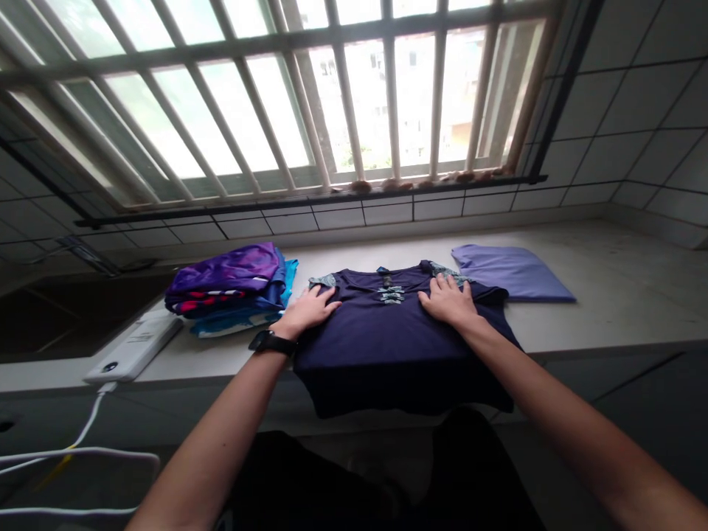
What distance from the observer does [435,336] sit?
0.371m

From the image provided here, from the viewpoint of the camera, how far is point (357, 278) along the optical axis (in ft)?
1.810

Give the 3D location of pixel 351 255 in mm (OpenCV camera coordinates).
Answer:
(-6, -39, 689)

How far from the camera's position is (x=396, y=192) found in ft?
2.166

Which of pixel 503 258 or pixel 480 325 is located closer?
pixel 480 325

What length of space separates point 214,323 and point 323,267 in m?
0.285

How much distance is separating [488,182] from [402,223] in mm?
274

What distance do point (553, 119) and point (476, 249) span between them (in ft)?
1.359

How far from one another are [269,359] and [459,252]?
1.702 feet

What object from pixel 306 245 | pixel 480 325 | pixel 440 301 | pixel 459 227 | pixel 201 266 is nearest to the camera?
pixel 480 325

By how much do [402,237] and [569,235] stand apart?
1.573 feet

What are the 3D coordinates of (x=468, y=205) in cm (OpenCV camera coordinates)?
(34.6, -24.1, 68.4)

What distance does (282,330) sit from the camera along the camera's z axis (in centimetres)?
34.5

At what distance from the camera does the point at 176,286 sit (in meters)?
0.456

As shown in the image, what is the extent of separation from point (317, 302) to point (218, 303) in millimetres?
167

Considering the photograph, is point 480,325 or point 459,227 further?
point 459,227

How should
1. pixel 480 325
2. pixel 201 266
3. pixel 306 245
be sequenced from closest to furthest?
pixel 480 325 < pixel 201 266 < pixel 306 245

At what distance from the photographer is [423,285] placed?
491 millimetres

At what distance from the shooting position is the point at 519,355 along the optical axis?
0.278 metres

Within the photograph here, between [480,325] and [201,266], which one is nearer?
[480,325]

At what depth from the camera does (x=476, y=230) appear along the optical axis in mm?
748

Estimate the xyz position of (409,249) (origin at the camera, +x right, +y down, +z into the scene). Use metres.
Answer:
(0.166, -0.062, 0.674)

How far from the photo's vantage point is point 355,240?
31.47 inches
